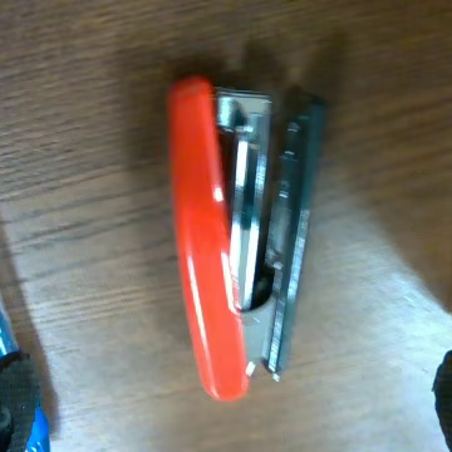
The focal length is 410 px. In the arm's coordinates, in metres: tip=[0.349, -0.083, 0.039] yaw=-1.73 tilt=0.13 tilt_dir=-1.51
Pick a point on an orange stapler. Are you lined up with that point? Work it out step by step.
Orange stapler: pixel (242, 207)
Where the gripper would land: (226, 297)
Offset right in the picture ≈ 0.006 m
Offset up in the picture ≈ 0.027 m
Picture right, in the arm's axes = (cos(yaw), sin(yaw)) = (cos(-1.73), sin(-1.73)) = (-0.159, -0.987)
Picture up, in the arm's axes = (-sin(yaw), cos(yaw)) = (0.987, -0.159)
Move = offset right × picture right + offset up × picture up = 0.006 × (-0.159, -0.987) + 0.027 × (0.987, -0.159) = (0.026, -0.010) m
Goal = tip + move = (0.349, -0.083) + (0.026, -0.010) = (0.375, -0.093) m
Distance to move = √(0.026² + (-0.010)²) = 0.028 m
Lined up (within 0.02 m)? 0.028 ≥ 0.02, so no
